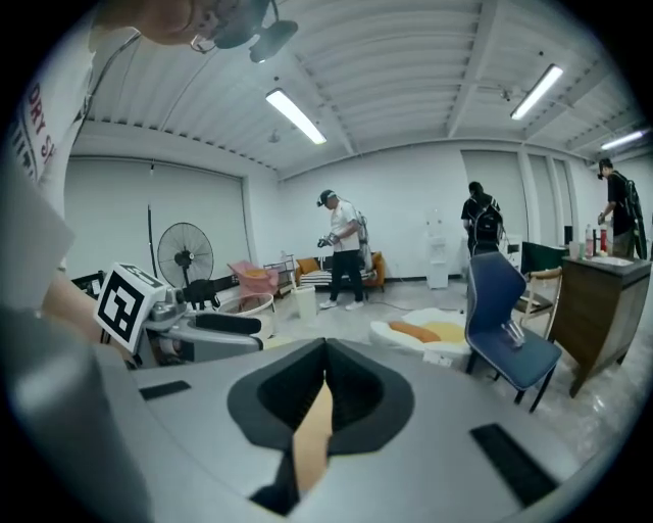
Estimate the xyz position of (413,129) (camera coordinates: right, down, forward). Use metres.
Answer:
(1.565, -2.431, 2.078)

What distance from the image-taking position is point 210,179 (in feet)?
7.095

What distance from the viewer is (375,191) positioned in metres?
2.829

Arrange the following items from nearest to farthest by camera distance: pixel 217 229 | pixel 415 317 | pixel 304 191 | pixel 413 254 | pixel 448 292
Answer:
1. pixel 415 317
2. pixel 448 292
3. pixel 217 229
4. pixel 413 254
5. pixel 304 191

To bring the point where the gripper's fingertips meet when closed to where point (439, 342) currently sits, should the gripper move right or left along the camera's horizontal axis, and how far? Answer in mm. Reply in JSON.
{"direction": "right", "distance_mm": 593}

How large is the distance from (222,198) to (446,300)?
4.052 meters

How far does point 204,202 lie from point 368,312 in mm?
3143

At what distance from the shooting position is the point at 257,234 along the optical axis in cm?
291.7

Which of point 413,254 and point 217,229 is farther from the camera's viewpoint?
point 413,254

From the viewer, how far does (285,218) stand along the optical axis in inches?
144.47

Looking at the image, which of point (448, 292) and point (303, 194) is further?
point (303, 194)

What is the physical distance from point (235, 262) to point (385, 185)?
3261 millimetres

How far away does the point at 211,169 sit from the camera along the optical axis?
6.792 feet

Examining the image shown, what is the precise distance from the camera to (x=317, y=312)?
2.144 m

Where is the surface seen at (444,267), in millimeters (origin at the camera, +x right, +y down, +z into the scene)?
(1859, 85, 2123)

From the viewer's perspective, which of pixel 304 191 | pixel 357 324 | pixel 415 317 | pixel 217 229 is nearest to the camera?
pixel 415 317

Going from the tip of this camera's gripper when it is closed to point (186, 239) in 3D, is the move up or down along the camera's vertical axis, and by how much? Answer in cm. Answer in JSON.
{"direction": "up", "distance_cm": 30.7}

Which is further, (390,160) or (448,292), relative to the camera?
(390,160)

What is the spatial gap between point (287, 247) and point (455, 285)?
362.6 centimetres

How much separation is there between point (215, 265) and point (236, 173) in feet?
5.837

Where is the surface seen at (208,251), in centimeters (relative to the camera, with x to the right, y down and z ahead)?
(-158.4, -13.3, 173.3)

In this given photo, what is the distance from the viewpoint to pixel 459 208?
7.431 feet

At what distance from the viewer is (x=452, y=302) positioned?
169.9cm

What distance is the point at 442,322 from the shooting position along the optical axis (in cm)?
105.1

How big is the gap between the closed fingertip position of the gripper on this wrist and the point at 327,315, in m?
2.032

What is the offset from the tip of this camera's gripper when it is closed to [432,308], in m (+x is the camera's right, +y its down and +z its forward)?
(1.009, 0.403, 1.182)

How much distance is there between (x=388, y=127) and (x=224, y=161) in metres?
2.948
